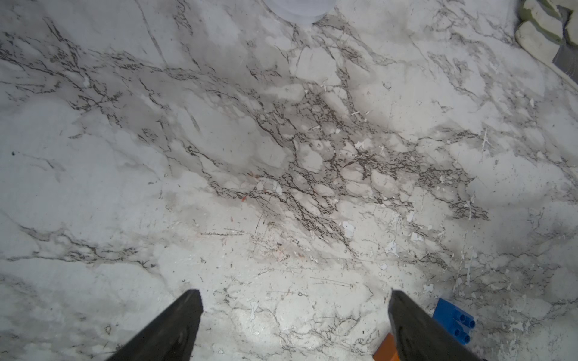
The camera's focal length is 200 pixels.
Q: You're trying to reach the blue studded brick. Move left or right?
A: right
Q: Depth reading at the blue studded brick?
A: around 0.222 m
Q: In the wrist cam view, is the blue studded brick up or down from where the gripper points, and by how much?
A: 0.136 m down
